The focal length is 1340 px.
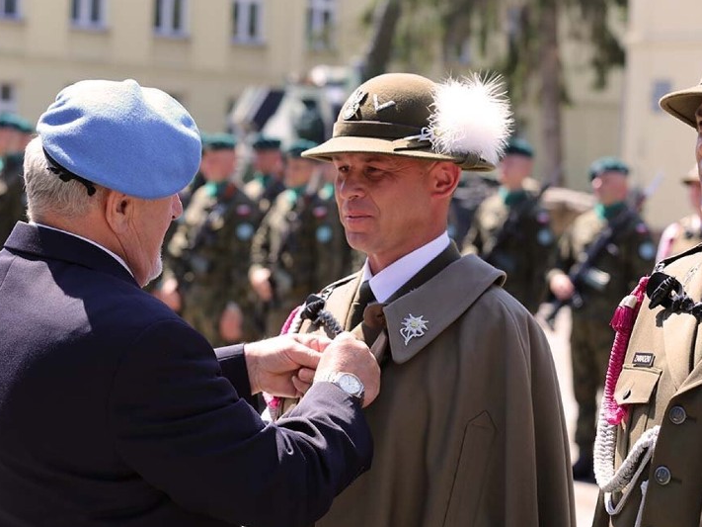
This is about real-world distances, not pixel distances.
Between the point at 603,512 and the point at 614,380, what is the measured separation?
1.06 feet

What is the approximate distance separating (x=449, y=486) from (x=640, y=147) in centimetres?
1891

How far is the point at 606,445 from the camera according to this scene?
3323 millimetres

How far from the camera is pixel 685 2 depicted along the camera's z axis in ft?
68.0

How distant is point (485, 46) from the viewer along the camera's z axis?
26378 millimetres

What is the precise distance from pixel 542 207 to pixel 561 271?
103 cm

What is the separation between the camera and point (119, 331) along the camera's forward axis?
263 centimetres

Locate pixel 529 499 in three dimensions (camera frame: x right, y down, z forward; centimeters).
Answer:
(41, 55, 311)

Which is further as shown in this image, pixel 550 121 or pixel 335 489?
pixel 550 121

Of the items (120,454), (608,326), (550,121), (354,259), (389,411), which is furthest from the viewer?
(550,121)

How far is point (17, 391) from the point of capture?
2.64 m

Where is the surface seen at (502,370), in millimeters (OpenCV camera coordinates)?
(356, 251, 3169)

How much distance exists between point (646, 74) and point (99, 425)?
64.1 ft

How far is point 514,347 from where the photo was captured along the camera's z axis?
3.16 metres

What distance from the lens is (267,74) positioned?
3431 centimetres

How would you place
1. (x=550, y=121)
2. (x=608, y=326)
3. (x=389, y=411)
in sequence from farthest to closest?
(x=550, y=121), (x=608, y=326), (x=389, y=411)

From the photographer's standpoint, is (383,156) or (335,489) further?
(383,156)

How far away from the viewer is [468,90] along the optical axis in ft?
11.0

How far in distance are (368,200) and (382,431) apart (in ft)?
1.98

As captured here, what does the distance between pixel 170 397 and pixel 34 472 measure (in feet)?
1.04

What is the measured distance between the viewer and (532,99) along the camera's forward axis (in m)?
28.9

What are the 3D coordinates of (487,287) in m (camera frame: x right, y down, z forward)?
(0.33, 0.06, 3.26)
